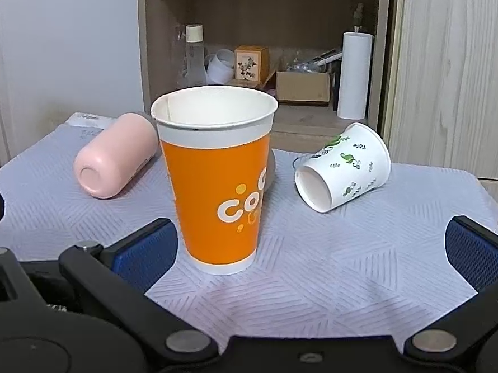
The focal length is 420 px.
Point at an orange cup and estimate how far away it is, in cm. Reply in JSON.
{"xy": [219, 182], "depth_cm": 27.8}
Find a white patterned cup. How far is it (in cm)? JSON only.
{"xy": [343, 168], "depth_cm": 39.5}
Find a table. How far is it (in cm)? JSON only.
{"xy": [360, 271], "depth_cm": 33.1}
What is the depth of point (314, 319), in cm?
27.8
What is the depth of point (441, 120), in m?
0.721
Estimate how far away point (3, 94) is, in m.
1.272
